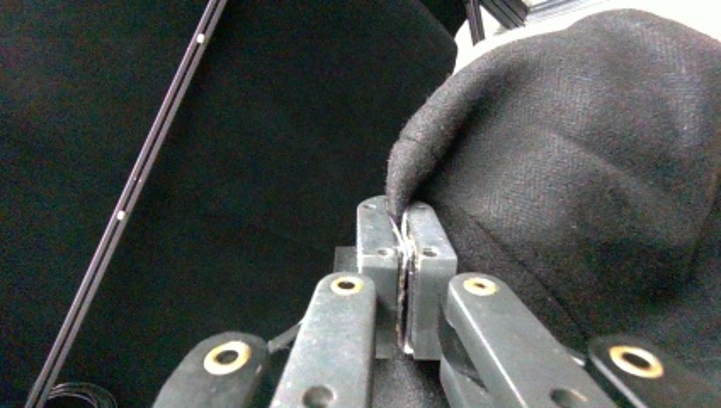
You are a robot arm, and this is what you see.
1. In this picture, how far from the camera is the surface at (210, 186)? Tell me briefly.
44 inches from the camera.
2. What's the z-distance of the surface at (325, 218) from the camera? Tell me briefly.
About 51 inches from the camera.
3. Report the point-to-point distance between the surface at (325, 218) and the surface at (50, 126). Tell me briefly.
My estimate is 31 inches.
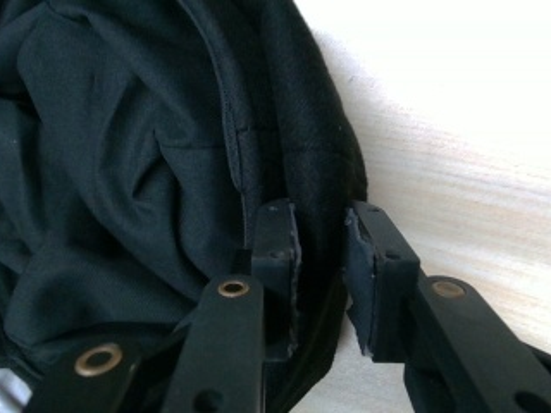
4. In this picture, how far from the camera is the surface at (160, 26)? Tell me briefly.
4 inches from the camera.
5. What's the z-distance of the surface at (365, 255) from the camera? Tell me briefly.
About 3 inches from the camera.
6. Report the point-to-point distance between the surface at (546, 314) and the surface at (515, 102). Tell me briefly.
My estimate is 3 inches.
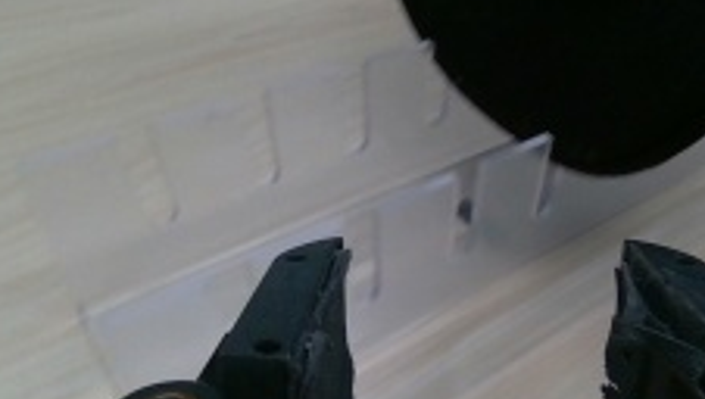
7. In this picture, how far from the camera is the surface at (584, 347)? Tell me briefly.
9 inches from the camera.
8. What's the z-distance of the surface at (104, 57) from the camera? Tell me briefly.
About 14 inches from the camera.
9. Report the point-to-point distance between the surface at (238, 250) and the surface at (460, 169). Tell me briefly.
My estimate is 4 inches.
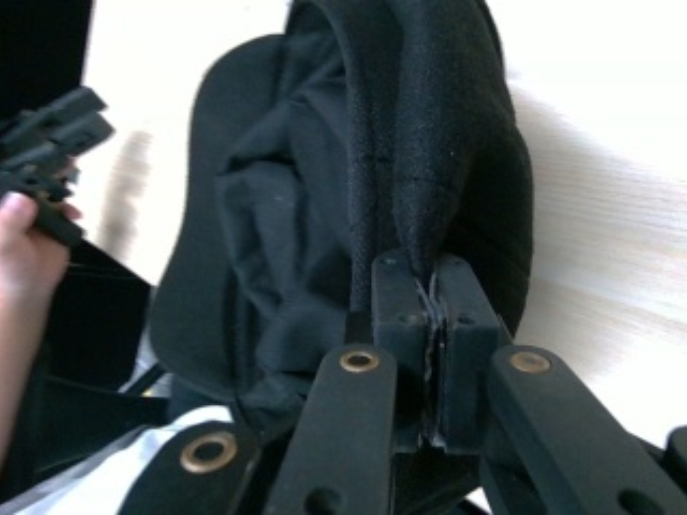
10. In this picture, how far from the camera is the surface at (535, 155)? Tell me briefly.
8 inches from the camera.
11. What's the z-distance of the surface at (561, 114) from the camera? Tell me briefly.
About 8 inches from the camera.
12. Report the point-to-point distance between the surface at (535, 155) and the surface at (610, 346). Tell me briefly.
My estimate is 3 inches.
